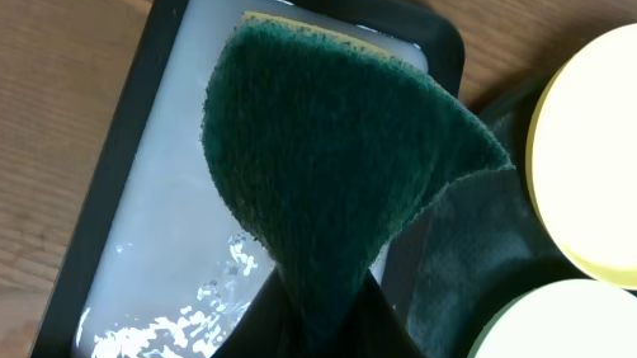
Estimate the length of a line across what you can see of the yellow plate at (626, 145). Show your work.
Actual size ~ 18.2 cm
Edge pixels: (624, 27), (624, 287)
Apparent size = 287 - 27 = 260 px
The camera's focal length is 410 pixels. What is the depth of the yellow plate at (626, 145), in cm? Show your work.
Depth = focal length * actual size / apparent size = 410 * 18.2 / 260 = 28.7 cm
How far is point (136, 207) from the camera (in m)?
0.249
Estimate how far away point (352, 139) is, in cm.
7.0
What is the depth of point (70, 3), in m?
0.261
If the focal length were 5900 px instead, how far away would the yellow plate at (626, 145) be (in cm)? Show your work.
Depth = focal length * actual size / apparent size = 5900 * 18.2 / 260 = 413.0 cm
